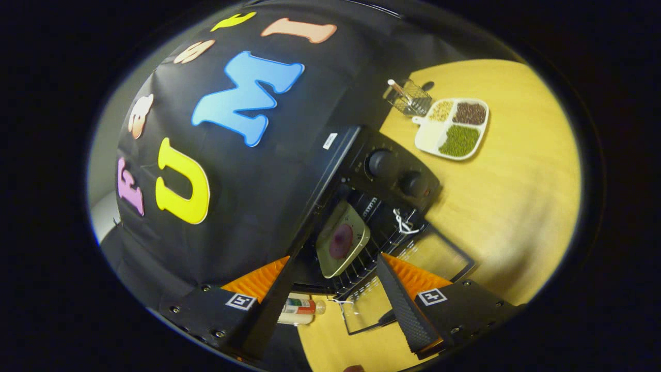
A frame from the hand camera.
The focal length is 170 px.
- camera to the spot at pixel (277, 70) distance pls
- Maybe 32.5 centimetres.
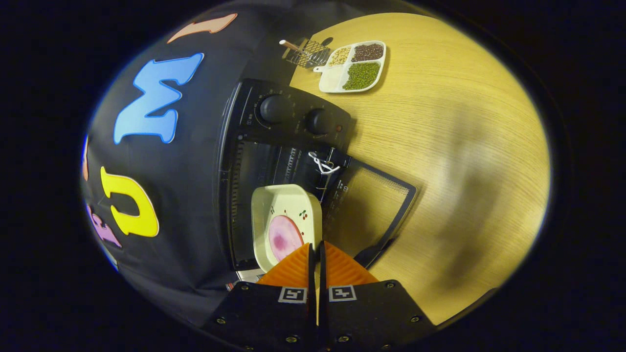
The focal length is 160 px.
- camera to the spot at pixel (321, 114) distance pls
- Maybe 18.2 centimetres.
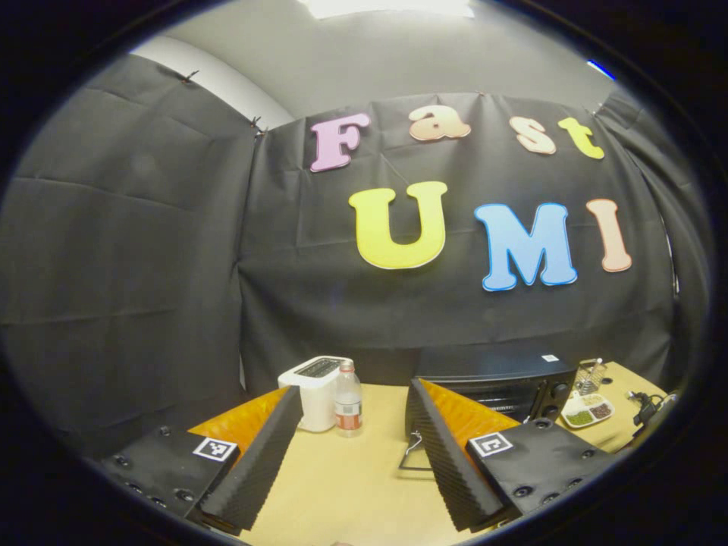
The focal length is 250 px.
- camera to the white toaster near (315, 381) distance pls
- Maybe 50.4 centimetres.
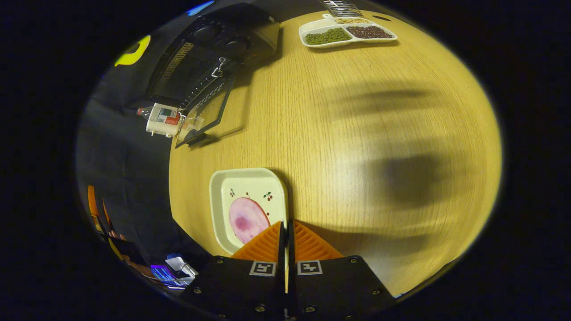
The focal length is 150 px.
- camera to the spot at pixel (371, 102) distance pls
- Maybe 11.1 centimetres.
